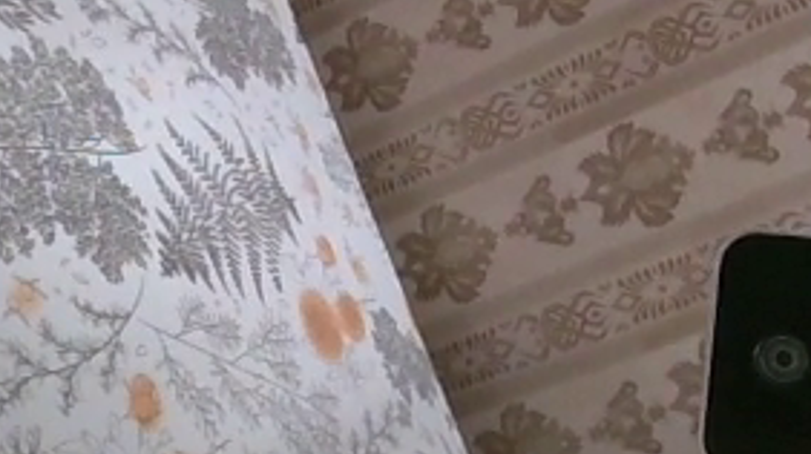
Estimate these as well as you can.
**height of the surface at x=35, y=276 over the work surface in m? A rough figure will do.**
0.00 m.

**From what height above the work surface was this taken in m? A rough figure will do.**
0.25 m.

